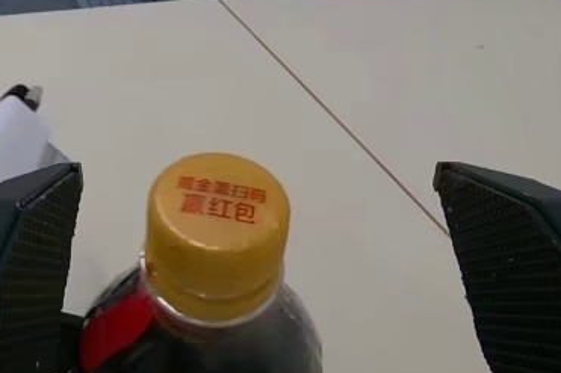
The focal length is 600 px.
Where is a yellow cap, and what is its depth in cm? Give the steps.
Position in the image: (216, 204)
Opposite edges: (211, 318), (223, 154)
Size in the image = √((223 - 211)² + (318 - 154)²) = 164 px
Actual size ≈ 3.2 cm
Depth = focal length · actual size / size in the image = 600 · 3.2 / 164 = 11.7 cm
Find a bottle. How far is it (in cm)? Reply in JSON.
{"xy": [200, 366], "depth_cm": 12.6}
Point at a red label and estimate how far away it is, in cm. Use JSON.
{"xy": [112, 329], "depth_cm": 13.4}
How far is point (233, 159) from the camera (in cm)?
12.1
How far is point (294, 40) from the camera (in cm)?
53.0
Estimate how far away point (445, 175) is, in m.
0.100
